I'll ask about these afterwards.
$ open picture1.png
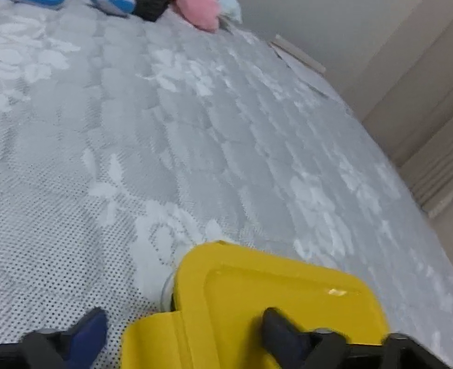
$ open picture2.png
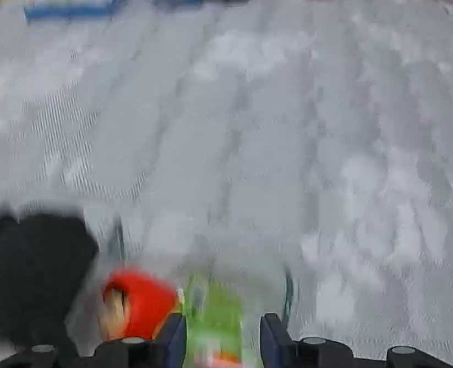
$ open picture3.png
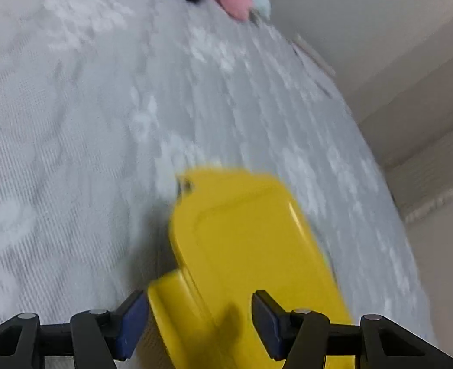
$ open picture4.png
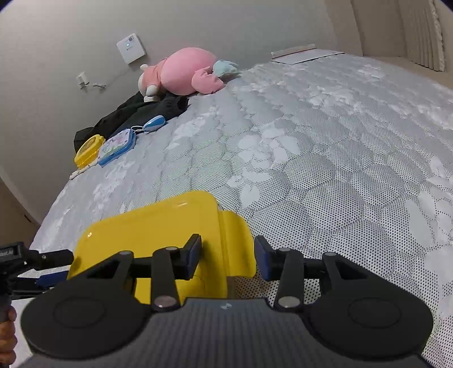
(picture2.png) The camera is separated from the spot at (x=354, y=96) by forty-six centimetres.
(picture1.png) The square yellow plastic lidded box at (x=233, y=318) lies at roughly fifteen centimetres from the camera.
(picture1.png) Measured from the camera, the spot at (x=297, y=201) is forty-two centimetres away.
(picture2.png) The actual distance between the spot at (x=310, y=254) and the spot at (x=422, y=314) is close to nine centimetres.
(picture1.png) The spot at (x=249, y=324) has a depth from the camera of fifteen centimetres.
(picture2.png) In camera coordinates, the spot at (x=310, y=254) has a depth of twenty-nine centimetres.
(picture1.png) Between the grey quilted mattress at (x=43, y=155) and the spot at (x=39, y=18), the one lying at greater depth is the spot at (x=39, y=18).
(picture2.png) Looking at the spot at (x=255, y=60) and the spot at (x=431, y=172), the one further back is the spot at (x=255, y=60).
